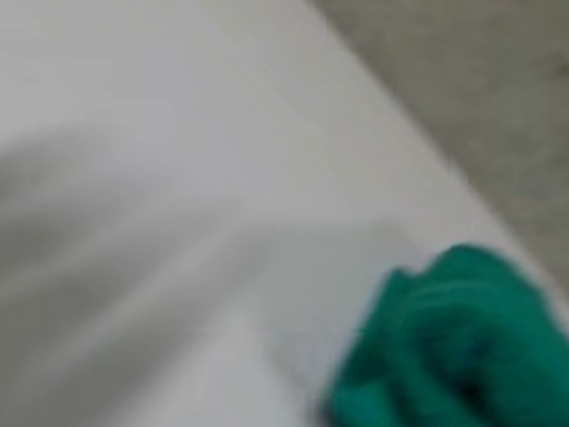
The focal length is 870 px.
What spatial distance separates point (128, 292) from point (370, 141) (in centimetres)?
31.4

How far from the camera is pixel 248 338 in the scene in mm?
316

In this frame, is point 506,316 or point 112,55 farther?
point 112,55

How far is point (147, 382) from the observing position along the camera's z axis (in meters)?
0.261

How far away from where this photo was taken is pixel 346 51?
66.2 cm

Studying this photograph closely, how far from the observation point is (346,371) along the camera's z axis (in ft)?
1.112

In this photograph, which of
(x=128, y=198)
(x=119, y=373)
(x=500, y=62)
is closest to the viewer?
(x=119, y=373)

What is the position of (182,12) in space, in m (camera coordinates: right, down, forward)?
(-0.055, -0.110, 0.462)

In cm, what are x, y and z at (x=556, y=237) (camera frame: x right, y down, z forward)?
(19.9, 1.7, 67.5)

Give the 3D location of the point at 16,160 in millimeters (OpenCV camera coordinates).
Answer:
(-88, -17, 275)

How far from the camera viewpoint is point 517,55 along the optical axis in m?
0.645

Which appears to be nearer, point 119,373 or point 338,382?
point 119,373

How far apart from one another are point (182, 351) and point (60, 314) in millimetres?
48

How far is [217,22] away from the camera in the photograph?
0.490 metres

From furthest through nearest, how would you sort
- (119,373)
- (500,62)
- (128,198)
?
(500,62), (128,198), (119,373)

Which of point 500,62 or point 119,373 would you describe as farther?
point 500,62

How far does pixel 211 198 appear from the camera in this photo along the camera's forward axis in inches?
14.05

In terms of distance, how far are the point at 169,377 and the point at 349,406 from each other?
0.065 m

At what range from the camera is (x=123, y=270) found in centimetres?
28.5

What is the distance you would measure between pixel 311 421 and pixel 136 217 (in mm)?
95

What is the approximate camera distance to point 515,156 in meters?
0.667

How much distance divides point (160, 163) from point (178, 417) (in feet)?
0.385
